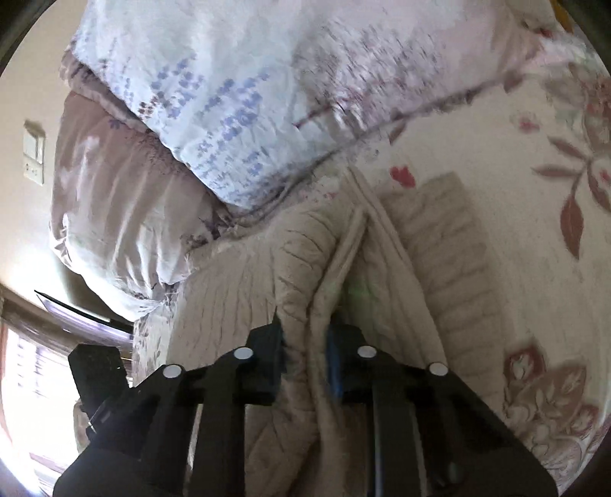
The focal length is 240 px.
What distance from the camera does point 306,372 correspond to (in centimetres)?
9.5

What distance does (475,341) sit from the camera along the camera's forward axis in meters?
0.08

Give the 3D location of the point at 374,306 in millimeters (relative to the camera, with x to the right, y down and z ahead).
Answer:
(35, 29, 112)

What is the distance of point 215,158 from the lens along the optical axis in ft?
0.68

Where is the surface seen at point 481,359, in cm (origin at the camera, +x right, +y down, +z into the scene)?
(7.8, 4.9, 7.4)

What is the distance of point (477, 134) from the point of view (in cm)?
12.5

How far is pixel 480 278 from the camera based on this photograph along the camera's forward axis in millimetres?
88

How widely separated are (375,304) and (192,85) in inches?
8.24

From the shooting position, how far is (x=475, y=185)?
0.12 m

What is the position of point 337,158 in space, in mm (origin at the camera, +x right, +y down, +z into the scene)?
(32, -90, 220)

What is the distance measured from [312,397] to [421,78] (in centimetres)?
21.6

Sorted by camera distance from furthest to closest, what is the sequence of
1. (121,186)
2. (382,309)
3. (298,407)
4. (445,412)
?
(121,186)
(382,309)
(298,407)
(445,412)

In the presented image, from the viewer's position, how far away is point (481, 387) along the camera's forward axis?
6.7 cm

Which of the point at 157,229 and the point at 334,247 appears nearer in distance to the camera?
the point at 334,247

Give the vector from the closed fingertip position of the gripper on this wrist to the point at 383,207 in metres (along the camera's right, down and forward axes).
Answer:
(0.046, -0.061, 0.005)

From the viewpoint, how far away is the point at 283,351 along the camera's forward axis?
0.09 metres

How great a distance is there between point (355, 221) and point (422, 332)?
0.07 m

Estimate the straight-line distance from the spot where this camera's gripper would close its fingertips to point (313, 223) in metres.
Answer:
0.05

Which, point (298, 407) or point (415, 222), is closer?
point (298, 407)

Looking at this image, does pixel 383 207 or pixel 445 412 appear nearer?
pixel 445 412

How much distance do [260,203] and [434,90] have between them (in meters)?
0.21

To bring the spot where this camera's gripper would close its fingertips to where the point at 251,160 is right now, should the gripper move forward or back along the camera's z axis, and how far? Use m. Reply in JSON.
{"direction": "forward", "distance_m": 0.076}

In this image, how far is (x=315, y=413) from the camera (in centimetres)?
8.6

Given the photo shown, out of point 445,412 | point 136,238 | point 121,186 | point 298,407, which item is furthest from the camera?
point 136,238

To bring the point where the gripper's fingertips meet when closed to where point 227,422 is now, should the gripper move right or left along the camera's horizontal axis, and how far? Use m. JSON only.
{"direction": "left", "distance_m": 0.022}

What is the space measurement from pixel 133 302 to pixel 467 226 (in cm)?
51.8

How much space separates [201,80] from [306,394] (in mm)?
222
